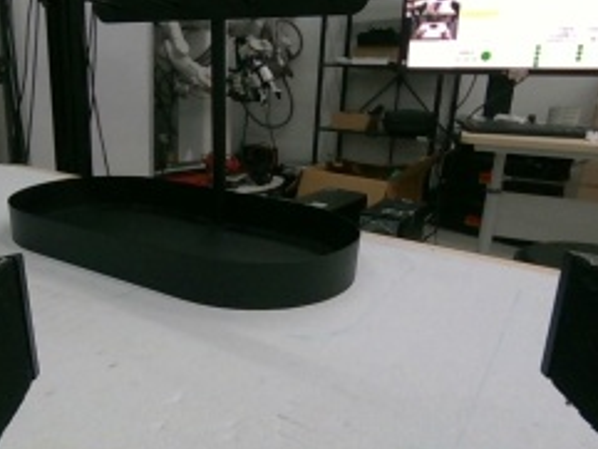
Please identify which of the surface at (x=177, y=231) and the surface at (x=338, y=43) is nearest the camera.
surface at (x=177, y=231)

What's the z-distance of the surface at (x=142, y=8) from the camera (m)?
0.46

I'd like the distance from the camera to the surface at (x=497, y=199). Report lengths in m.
1.72

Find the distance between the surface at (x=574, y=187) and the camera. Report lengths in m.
2.36

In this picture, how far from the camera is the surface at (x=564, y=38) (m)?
1.56

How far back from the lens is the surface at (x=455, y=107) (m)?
2.94

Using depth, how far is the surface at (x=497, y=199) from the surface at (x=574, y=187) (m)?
0.83

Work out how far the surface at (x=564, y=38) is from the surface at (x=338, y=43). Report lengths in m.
1.77

